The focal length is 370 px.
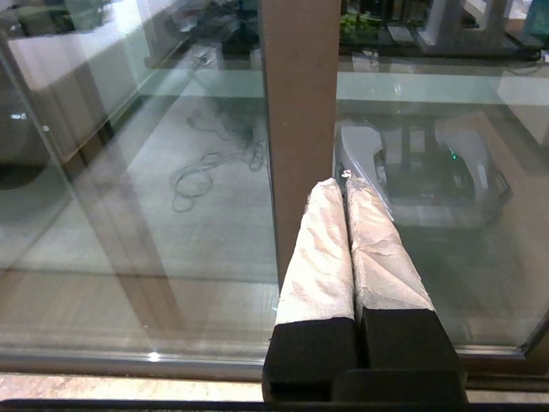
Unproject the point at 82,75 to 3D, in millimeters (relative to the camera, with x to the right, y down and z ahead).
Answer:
(-245, -167, 498)

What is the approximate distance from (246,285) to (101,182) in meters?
0.35

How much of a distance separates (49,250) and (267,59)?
2.013ft

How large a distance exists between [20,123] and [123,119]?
152 mm

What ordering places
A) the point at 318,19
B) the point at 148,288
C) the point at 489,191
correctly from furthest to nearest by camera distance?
1. the point at 148,288
2. the point at 489,191
3. the point at 318,19

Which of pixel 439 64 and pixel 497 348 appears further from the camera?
pixel 497 348

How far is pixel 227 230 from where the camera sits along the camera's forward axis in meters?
0.68

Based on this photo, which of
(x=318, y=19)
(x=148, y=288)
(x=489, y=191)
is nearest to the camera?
(x=318, y=19)

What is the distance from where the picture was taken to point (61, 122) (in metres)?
0.55

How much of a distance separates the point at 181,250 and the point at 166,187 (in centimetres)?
15.7

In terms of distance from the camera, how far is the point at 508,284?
2.427 feet

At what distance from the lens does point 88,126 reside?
0.55 m

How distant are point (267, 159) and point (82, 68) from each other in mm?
262

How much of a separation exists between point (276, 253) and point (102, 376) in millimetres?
728

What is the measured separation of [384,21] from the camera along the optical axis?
0.41m

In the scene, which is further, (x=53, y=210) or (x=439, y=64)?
(x=53, y=210)

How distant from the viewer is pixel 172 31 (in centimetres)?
44.4

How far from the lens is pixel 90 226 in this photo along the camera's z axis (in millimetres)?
708

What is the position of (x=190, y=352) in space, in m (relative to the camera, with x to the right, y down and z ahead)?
(-0.230, 0.408, 1.047)

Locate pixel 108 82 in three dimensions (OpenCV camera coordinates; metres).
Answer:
(-0.212, -0.160, 0.500)

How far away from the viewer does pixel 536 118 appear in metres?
0.48

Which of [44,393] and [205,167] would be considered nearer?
[205,167]

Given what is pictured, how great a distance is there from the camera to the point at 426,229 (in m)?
0.65
